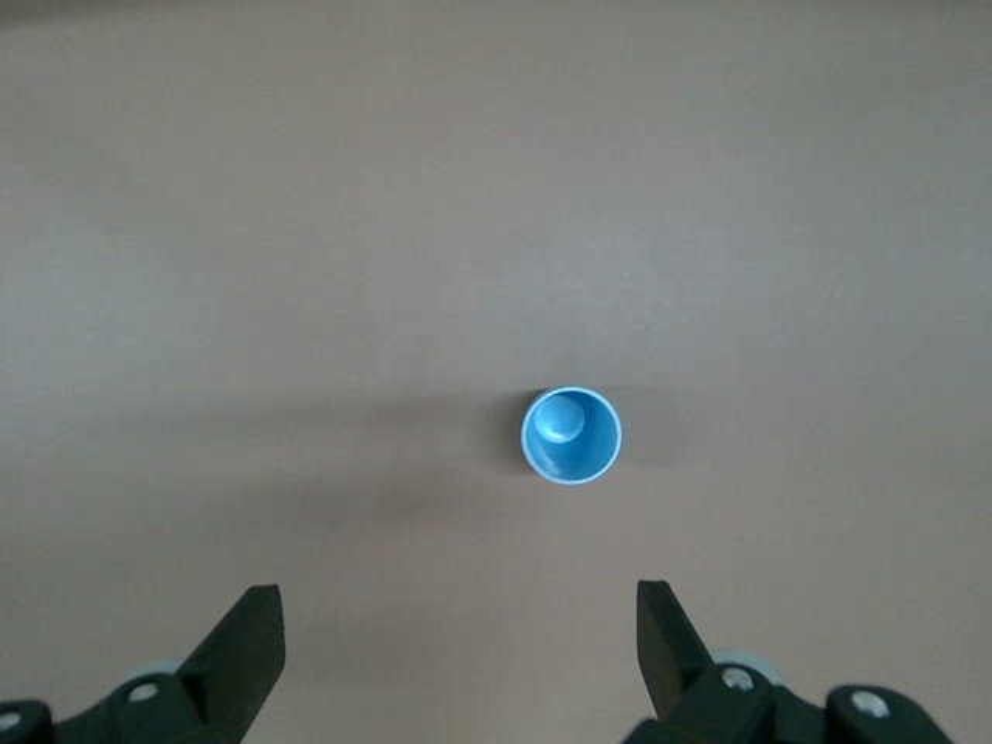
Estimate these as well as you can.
Can you estimate how wide the light blue cup actually is?
a) 5.0 inches b) 3.5 inches
b) 3.5 inches

distance from camera to the light blue cup?
a) 3.0 inches b) 22.8 inches c) 11.5 inches d) 5.8 inches
b) 22.8 inches

